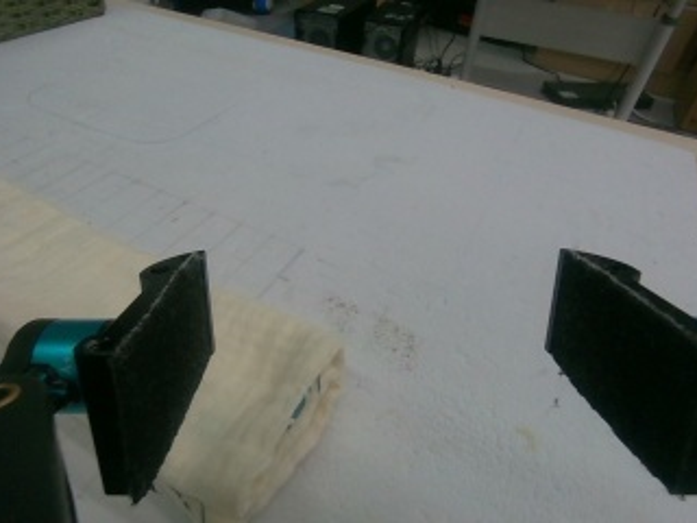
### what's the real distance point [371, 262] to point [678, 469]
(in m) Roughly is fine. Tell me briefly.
About 0.18 m.

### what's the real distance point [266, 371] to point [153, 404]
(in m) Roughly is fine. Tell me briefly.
About 0.10 m.

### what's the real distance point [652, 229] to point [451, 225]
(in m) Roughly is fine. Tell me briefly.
About 0.12 m.

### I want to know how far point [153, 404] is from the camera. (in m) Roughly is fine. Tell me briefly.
Looks like 0.07 m.

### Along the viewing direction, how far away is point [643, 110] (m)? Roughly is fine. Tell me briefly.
Roughly 2.10 m from the viewpoint.

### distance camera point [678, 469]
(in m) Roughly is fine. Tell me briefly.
I'd say 0.07 m.

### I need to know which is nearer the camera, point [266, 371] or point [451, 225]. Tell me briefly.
The closer one is point [266, 371].

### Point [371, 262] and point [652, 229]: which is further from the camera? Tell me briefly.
Point [652, 229] is the farther one.

